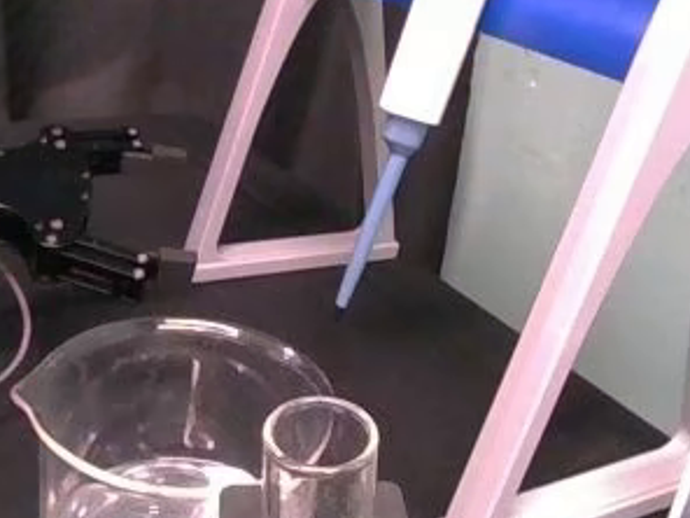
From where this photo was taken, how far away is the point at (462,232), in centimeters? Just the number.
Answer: 108.9
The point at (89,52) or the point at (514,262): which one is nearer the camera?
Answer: point at (89,52)
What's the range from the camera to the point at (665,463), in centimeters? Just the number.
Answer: 47.9
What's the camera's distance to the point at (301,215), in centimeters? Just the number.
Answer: 73.3
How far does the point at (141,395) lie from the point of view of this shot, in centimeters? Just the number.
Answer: 31.4
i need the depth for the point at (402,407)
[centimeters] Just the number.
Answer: 51.9
